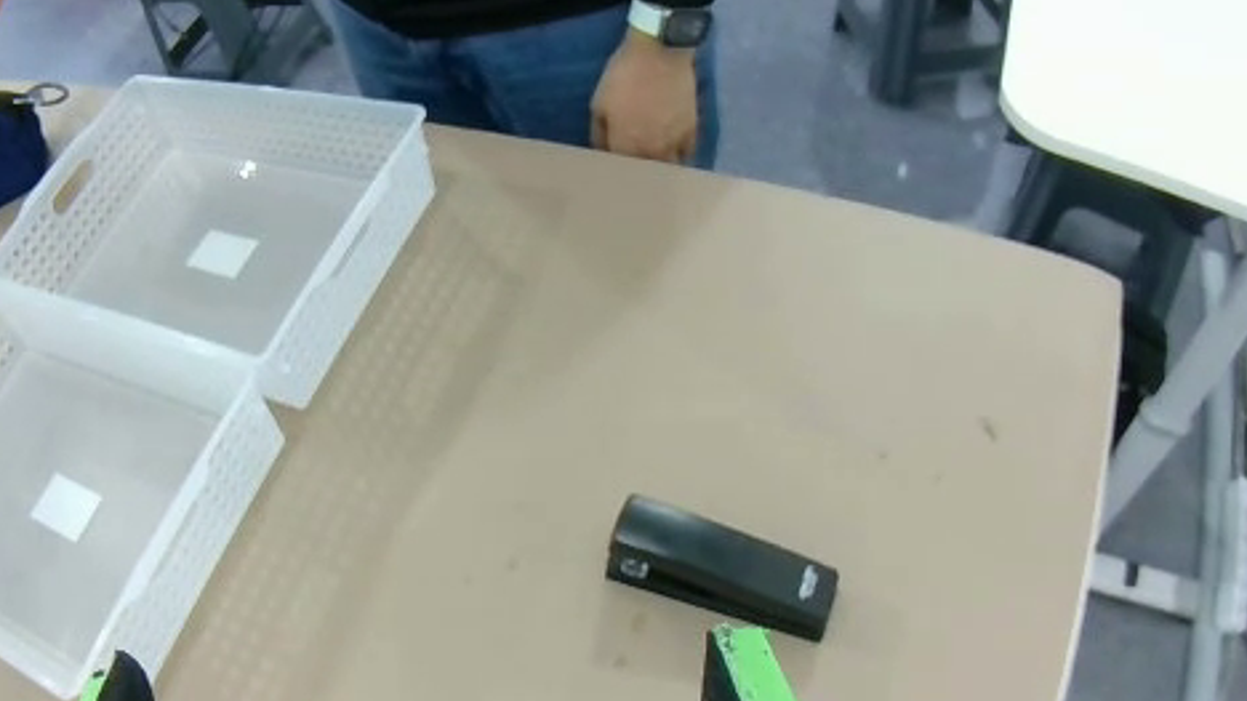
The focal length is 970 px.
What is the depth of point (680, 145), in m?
0.691
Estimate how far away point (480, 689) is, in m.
0.492
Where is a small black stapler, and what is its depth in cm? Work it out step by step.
Pixel: (670, 550)
Opposite edges: (615, 534), (833, 604)
Span in pixels = √((833 − 615)² + (604 − 534)²) = 229 px
Actual span ≈ 11.1 cm
Depth = focal length × actual span ÷ span in pixels = 970 × 11.1 ÷ 229 = 47.0 cm
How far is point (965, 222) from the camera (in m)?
1.659
